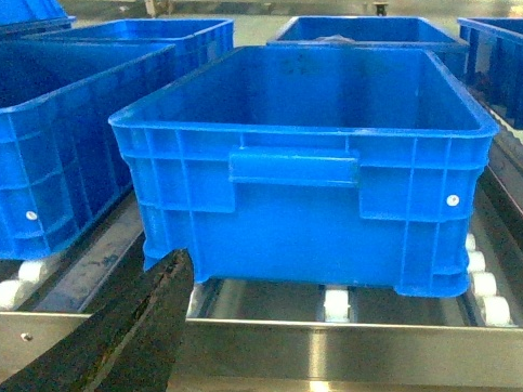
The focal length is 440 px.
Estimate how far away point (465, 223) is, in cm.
36.7
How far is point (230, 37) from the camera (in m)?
1.085
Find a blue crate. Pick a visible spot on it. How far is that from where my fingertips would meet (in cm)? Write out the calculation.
Where the fingertips would meet: at (364, 266), depth ≈ 10.1 cm
Blue crate: at (277, 166), depth ≈ 33.4 cm
Ahead = object depth - fingertip depth = 33.4 - 10.1 = 23.3 cm
Right of the fingertips ≈ -4.6 cm
Down from the fingertips ≈ -2.4 cm
Total distance = √(ahead² + right² + down²) = √(23.3² + (-4.6)² + (-2.4)²) = 23.9 cm
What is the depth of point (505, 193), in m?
0.566
